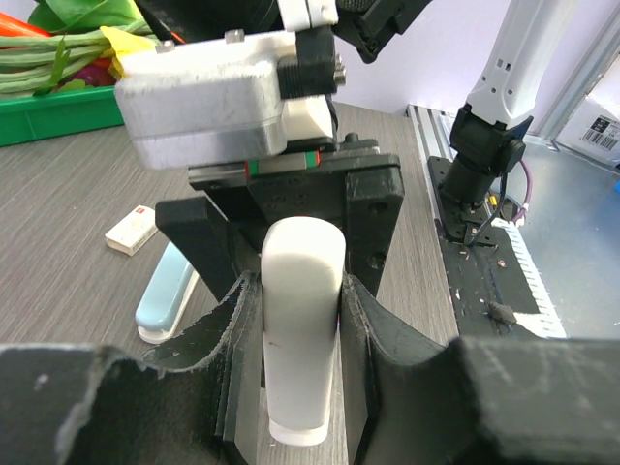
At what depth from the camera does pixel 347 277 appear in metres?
0.134

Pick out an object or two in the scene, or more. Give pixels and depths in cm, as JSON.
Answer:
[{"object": "white stapler", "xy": [302, 320], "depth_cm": 13.4}, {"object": "light-blue stapler", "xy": [164, 291], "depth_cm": 31.9}]

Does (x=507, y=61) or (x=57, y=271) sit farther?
(x=507, y=61)

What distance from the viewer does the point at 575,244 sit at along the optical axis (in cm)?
54.1

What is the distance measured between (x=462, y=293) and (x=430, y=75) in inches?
19.91

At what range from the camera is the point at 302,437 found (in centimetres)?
17.7

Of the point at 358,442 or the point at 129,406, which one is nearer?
the point at 129,406

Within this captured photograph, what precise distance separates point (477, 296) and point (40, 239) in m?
0.474

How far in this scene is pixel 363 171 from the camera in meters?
0.145

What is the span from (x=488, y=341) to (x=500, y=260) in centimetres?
50.5

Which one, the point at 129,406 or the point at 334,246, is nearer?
the point at 129,406

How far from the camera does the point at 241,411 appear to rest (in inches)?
3.18

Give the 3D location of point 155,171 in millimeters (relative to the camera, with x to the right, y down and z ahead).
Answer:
(-202, -81, 492)

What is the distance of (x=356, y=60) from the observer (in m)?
0.738

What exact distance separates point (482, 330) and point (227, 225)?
0.338 meters

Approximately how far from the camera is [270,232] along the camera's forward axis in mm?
129

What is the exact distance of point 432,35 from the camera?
703 mm

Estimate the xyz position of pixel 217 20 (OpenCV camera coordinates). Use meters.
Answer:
(-0.039, -0.090, 0.159)
